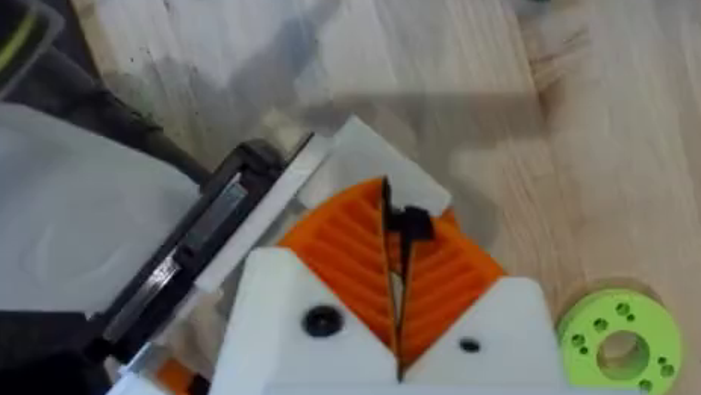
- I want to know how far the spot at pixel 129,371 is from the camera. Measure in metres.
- About 0.231 m.
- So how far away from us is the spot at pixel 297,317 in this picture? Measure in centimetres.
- About 14.0 cm.
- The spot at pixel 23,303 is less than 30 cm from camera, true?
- Yep.
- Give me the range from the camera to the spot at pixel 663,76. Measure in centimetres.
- About 36.9 cm.
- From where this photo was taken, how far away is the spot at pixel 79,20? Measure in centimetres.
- About 38.8 cm.
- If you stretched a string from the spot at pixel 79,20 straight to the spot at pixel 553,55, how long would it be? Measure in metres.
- About 0.326 m.
